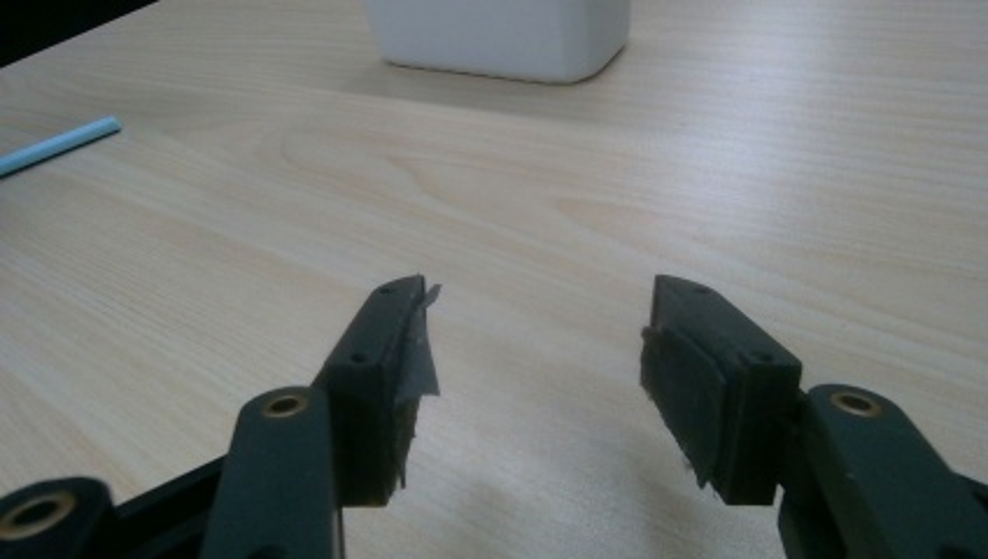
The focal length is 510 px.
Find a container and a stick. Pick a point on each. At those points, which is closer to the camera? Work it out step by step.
Container: pixel (502, 40), depth ≈ 25.0 cm
Stick: pixel (59, 145), depth ≈ 29.3 cm
Comparison: 25.0 < 29.3
Answer: container
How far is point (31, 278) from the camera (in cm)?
21.4
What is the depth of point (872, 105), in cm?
20.0
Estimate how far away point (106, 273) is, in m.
0.21
